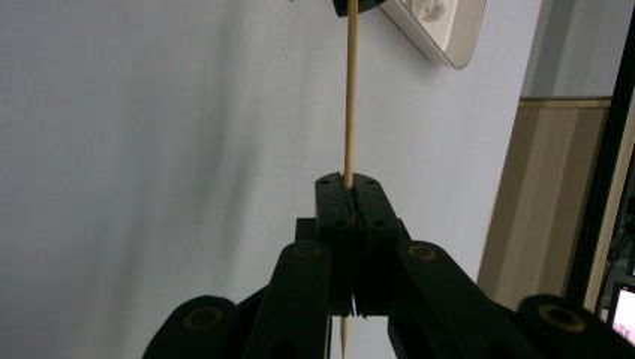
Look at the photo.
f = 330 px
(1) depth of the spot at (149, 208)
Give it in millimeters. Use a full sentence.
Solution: The z-distance from the camera to the spot at (149, 208) is 101 millimeters.
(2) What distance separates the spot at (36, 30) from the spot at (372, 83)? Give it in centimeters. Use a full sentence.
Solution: Taking depth into account, the spot at (36, 30) and the spot at (372, 83) are 13.9 centimeters apart.
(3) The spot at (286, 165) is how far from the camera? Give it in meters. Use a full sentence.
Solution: The z-distance from the camera to the spot at (286, 165) is 0.140 meters.
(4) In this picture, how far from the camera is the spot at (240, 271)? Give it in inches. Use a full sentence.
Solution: The camera sees the spot at (240, 271) at a depth of 5.1 inches.
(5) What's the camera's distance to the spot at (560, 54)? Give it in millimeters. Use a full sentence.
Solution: In this image, the depth of the spot at (560, 54) is roughly 981 millimeters.
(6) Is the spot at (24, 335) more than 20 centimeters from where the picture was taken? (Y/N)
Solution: N
